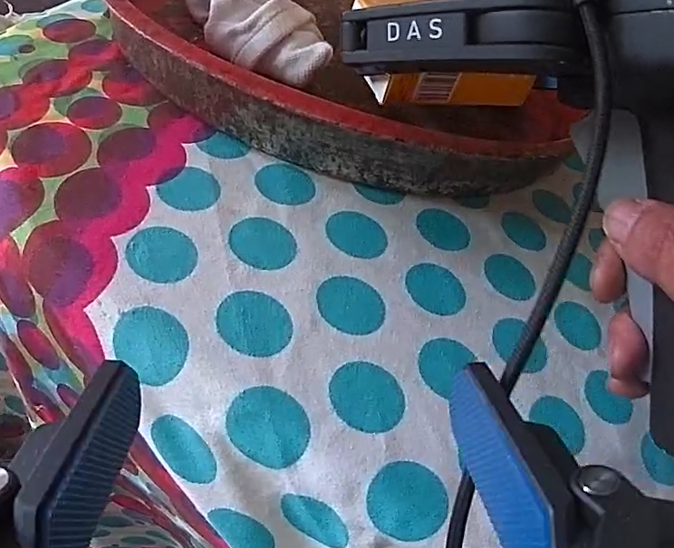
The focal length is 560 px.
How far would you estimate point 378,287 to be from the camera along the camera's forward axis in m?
0.20

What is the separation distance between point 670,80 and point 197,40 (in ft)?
0.80

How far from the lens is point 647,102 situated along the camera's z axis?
0.12 meters

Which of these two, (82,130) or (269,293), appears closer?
(269,293)

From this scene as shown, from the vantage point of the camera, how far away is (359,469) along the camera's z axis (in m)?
0.15

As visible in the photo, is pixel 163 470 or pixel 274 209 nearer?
pixel 163 470

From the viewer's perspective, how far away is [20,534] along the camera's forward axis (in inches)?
2.51

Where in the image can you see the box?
(457,85)

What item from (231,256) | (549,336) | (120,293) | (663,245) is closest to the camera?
(663,245)

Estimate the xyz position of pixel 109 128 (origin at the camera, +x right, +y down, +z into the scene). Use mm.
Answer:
(-95, -60, 214)

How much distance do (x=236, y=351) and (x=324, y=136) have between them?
89 mm

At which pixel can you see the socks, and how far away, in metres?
(247, 8), 0.251 metres

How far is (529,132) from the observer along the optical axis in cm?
27.8

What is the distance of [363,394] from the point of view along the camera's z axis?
0.557 feet

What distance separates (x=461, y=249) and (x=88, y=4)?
255mm

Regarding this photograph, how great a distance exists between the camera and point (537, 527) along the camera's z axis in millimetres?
74

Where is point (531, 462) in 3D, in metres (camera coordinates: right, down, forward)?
(0.032, 0.031, 0.084)

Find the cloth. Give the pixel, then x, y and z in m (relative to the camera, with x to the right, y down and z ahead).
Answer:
(266, 316), at (-0.022, 0.014, 0.178)

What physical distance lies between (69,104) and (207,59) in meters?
0.07

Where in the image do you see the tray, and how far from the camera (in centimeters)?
[303, 134], 20.9 centimeters

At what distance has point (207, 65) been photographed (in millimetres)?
193
